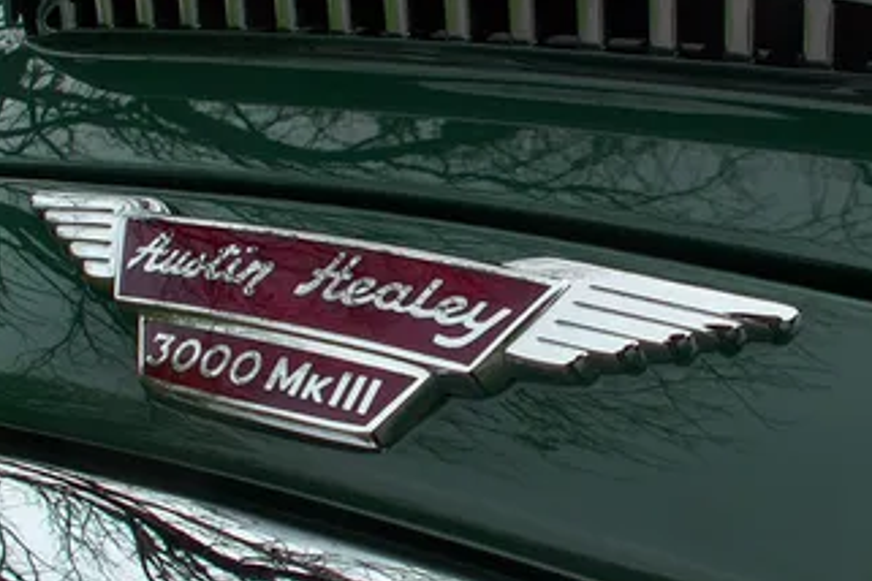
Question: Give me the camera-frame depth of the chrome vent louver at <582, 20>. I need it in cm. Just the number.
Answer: 63.6

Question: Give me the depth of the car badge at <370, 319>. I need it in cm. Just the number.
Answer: 57.9

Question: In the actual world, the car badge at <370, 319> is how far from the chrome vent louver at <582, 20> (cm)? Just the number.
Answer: 11.8

